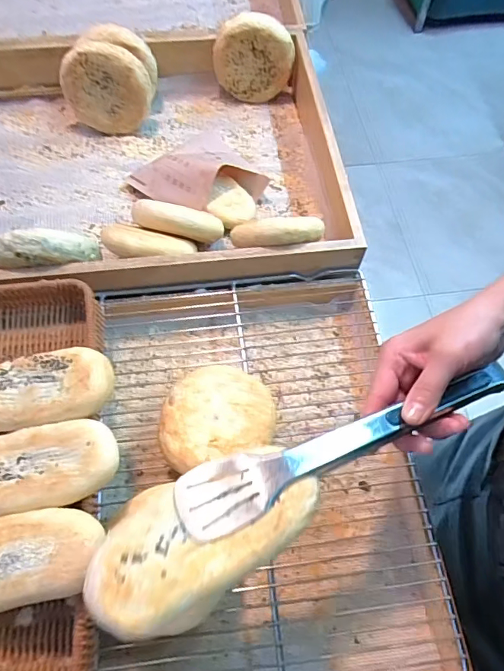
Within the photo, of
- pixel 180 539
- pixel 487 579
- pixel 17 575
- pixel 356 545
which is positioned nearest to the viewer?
pixel 180 539

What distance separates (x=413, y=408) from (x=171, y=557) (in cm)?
18.9

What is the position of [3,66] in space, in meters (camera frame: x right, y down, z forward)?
(-0.387, -0.419, 0.716)

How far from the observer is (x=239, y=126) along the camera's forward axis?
722 millimetres

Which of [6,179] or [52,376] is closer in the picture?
[52,376]

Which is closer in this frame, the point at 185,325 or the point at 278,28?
the point at 185,325

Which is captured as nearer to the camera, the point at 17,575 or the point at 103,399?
the point at 17,575

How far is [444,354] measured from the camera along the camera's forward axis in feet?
1.074

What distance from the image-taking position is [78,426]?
38.1cm

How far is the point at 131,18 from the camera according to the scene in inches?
36.54

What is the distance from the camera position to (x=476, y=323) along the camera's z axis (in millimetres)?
332

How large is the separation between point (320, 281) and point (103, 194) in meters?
0.342

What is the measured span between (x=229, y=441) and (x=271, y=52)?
589mm

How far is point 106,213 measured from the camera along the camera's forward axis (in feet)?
2.085

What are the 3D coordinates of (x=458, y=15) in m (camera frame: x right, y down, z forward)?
(1.012, -1.568, 2.254)

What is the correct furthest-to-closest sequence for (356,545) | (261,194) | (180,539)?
(261,194)
(356,545)
(180,539)

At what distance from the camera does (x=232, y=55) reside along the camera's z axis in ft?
2.296

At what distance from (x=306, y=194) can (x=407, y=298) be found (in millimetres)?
1032

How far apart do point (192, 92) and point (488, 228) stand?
4.344 feet

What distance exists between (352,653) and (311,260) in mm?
385

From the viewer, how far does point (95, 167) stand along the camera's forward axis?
0.678 metres

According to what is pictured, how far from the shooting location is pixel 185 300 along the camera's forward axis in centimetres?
52.3

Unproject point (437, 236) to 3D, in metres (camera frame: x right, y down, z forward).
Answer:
(0.657, -0.350, 1.632)
